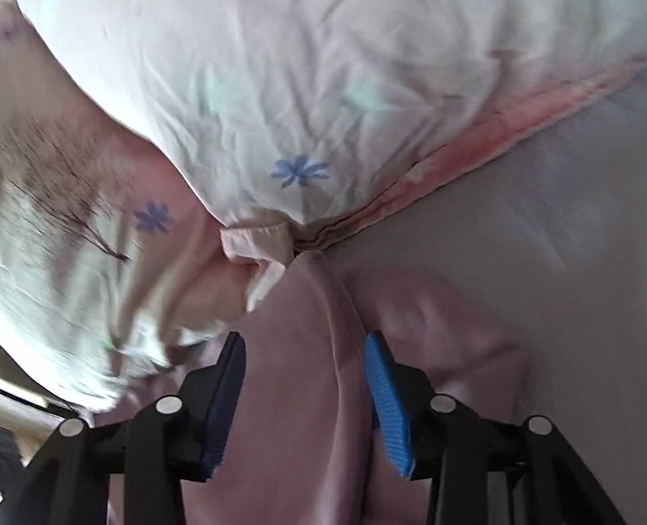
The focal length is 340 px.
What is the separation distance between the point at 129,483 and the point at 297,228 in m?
0.164

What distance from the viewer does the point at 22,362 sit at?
306mm

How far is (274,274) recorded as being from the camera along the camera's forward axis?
21.1 cm

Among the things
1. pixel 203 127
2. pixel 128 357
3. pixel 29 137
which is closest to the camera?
pixel 203 127

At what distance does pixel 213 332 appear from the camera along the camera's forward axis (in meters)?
0.244

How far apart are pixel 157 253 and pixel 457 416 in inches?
8.40

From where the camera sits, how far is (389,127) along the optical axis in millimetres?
129

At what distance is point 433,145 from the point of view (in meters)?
0.153

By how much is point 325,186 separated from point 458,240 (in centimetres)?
7.1

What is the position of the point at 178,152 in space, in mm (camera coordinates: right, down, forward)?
(-66, -51, 139)

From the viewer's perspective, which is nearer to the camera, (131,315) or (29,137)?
(29,137)

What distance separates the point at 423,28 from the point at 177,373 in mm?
323

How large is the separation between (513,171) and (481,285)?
62mm

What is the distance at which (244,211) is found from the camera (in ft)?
0.599

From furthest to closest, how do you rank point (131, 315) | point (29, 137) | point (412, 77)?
point (131, 315), point (29, 137), point (412, 77)

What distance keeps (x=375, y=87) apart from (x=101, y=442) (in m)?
0.141

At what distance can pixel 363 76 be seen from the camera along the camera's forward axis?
0.106 meters

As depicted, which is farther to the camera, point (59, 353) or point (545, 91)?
point (59, 353)

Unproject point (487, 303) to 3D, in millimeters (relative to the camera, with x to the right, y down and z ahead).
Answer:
(72, 18, 135)

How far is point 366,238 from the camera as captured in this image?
0.202 m

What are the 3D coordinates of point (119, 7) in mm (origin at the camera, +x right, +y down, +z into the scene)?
(-74, -96, 82)

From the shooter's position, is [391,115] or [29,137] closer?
[391,115]

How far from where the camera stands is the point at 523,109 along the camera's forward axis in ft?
0.443
